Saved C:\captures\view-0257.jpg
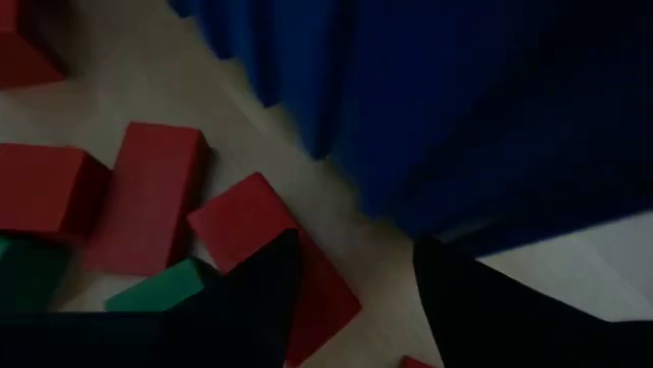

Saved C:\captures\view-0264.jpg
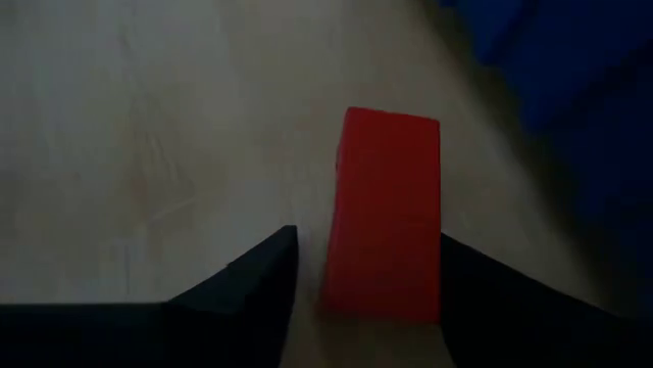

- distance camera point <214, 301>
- 2.4 in.
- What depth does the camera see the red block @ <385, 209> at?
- 3.6 in.
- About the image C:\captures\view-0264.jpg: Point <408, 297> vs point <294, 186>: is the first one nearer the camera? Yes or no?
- Yes.
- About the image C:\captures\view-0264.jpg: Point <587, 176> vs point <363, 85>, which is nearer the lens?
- Point <587, 176>.
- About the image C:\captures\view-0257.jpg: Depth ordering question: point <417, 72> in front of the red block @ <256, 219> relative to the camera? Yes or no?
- Yes.
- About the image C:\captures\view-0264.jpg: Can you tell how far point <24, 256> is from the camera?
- 4.2 in.
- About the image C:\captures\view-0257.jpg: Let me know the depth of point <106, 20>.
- 6.7 in.
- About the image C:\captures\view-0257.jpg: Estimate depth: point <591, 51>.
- 1.7 in.
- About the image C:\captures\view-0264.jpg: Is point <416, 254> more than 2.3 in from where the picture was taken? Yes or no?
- Yes.
